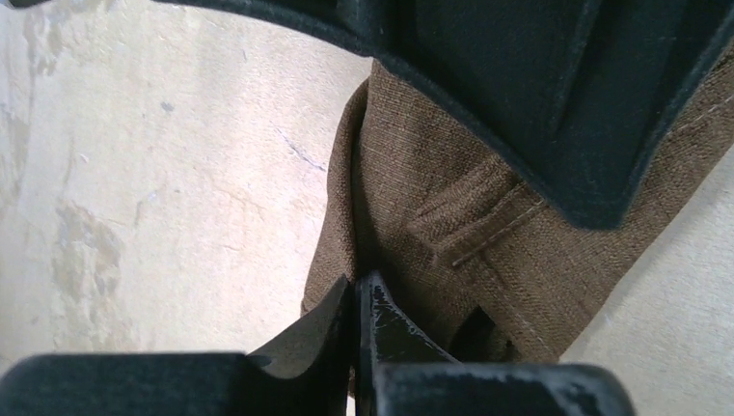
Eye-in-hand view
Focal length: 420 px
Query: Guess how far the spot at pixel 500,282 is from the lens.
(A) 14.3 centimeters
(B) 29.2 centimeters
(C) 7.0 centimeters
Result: A
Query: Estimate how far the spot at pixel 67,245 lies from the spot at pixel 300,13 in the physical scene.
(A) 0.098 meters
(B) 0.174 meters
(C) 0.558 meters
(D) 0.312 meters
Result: D
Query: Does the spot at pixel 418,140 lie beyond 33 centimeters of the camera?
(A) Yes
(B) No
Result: B
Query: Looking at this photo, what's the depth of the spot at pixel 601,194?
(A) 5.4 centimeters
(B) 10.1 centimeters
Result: B
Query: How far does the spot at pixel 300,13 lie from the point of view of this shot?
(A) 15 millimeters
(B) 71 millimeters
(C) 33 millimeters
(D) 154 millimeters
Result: B
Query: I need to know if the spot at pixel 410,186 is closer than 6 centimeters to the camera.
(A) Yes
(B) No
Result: B
